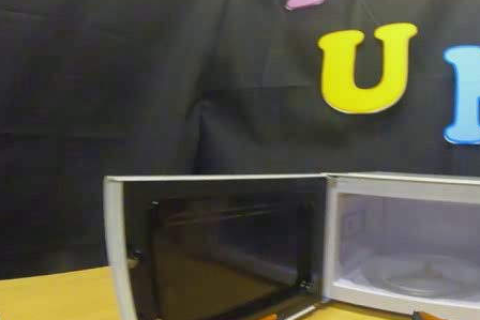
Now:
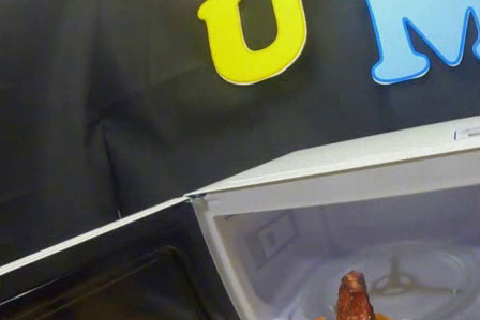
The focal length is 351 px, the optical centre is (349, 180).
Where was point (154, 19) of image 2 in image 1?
[277, 32]
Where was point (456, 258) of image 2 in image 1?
[472, 270]
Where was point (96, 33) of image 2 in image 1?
[218, 27]
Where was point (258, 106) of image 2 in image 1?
[348, 132]
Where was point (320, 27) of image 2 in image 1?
[415, 85]
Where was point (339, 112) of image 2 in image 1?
[410, 154]
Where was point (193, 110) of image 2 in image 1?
[291, 120]
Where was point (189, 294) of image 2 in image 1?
[300, 241]
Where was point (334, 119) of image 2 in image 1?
[405, 157]
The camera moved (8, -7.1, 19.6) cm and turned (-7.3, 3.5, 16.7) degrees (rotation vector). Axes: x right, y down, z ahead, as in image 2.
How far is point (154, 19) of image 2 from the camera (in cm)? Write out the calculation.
In image 1: (277, 32)
Lens distortion: too large to triangulate
Depth ≈ 81.2 cm
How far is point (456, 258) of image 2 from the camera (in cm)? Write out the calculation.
In image 1: (472, 270)
Lens distortion: too large to triangulate
Depth ≈ 43.4 cm
